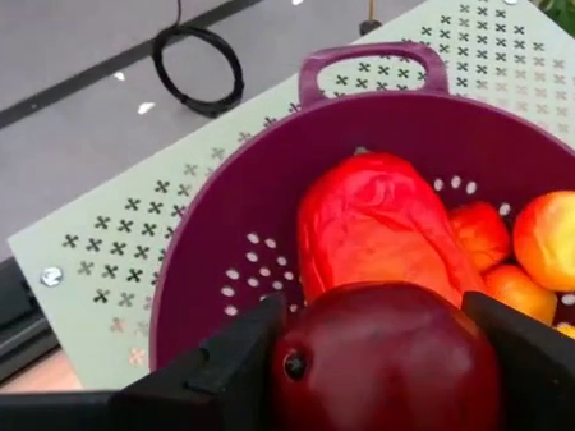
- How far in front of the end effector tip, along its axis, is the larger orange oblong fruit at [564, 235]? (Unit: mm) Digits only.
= 22
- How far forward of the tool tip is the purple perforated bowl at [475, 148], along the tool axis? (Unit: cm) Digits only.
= 6.2
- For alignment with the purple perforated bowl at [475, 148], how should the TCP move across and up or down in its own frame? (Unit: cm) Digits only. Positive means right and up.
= [+4.3, +3.2]
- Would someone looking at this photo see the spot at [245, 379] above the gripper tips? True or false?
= false
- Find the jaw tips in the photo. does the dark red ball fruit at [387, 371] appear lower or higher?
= lower
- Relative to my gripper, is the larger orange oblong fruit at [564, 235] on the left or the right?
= right
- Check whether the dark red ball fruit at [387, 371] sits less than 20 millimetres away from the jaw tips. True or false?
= false
